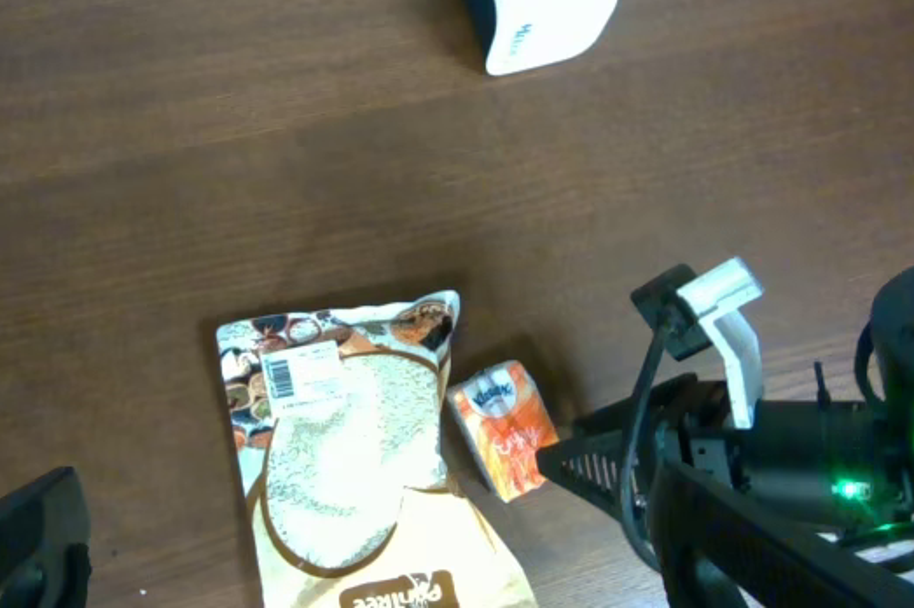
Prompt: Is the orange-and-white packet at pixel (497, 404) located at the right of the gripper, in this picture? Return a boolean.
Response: true

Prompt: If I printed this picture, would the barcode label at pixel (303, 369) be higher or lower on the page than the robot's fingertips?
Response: higher

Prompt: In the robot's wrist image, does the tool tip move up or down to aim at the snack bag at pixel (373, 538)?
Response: down

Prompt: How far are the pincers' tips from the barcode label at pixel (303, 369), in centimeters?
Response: 26.6 cm

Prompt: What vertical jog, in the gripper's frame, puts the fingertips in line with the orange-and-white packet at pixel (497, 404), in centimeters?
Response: down by 14.3 cm

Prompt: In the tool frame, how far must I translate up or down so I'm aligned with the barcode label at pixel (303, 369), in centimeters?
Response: down by 12.7 cm

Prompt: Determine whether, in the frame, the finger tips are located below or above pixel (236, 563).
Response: above

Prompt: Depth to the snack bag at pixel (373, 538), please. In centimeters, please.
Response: 34.1 cm

